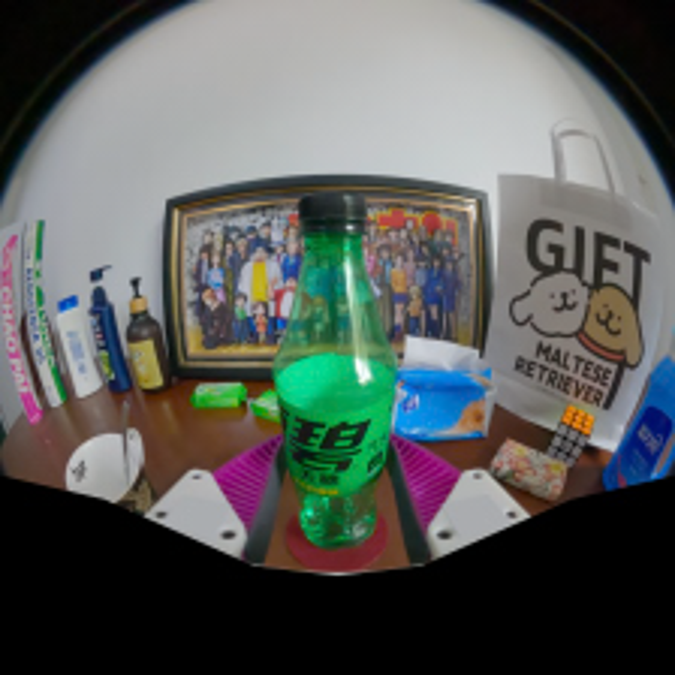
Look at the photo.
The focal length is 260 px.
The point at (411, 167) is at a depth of 43 cm.
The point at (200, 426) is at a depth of 33 cm.
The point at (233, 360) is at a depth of 45 cm.
